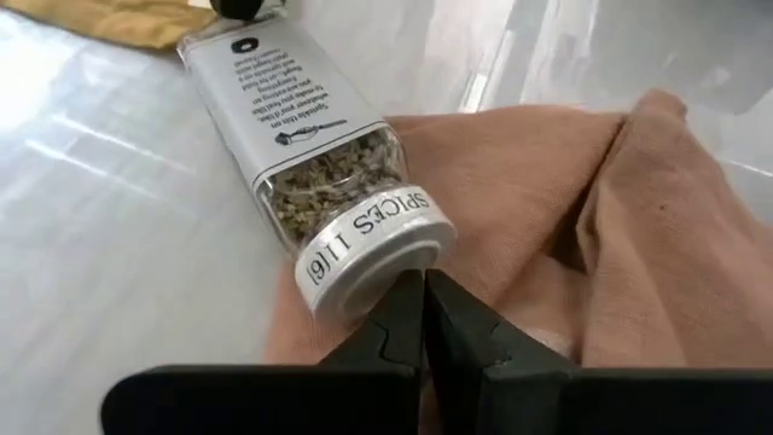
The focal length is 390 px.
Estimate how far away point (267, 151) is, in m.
0.104
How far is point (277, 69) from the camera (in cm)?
12.0
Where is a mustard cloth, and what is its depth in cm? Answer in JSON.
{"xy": [138, 23], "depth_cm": 18.2}
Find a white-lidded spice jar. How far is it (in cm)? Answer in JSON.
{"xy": [364, 228], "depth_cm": 9.4}
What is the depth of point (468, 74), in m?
0.193
